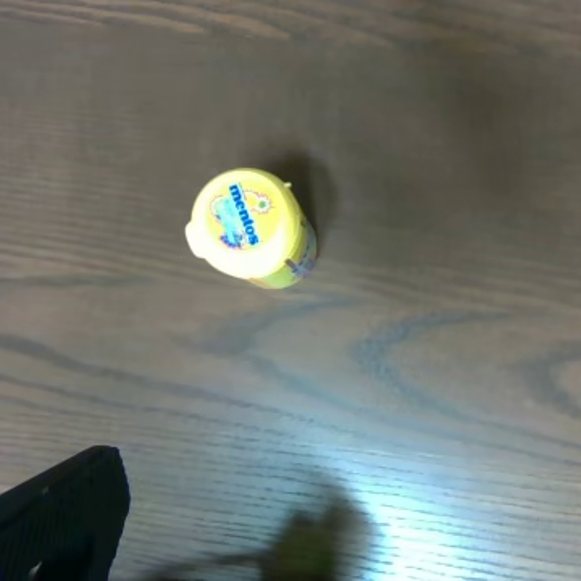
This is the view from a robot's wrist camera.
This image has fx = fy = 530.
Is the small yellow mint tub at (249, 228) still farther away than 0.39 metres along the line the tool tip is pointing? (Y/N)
N

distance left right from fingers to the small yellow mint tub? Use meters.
0.056 to the left

